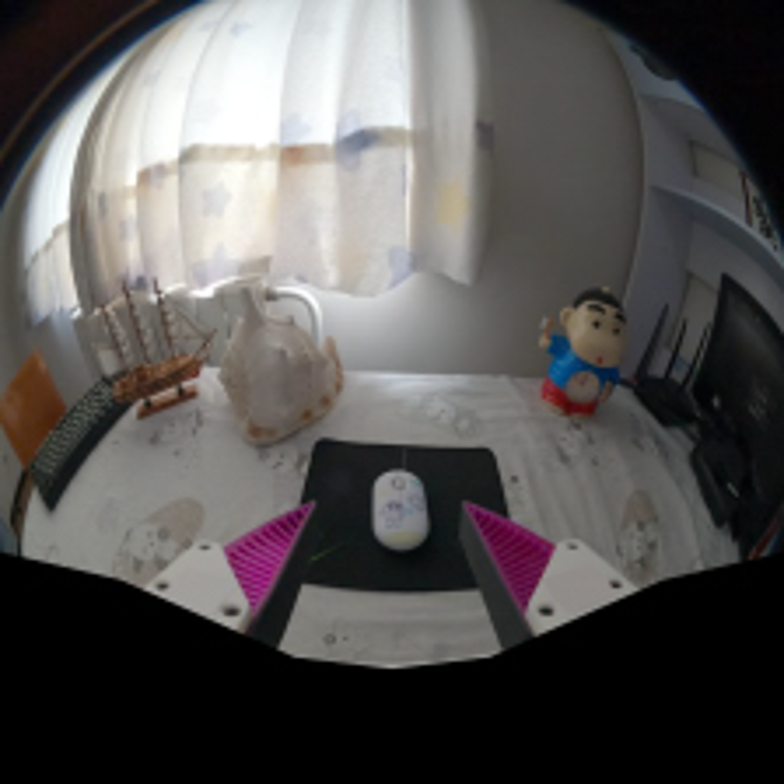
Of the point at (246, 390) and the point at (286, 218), the point at (246, 390) is lower.
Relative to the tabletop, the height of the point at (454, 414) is 0.0 centimeters.
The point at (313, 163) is 36.6 centimeters above the tabletop.
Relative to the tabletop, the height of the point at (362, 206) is 27.7 centimeters.
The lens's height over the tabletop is 31.6 centimeters.
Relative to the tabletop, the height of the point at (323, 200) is 28.7 centimeters.
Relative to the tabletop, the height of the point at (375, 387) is 0.0 centimeters.
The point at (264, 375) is 9.7 centimeters above the tabletop.
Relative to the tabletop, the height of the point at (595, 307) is 20.2 centimeters.
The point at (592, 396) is 5.4 centimeters above the tabletop.
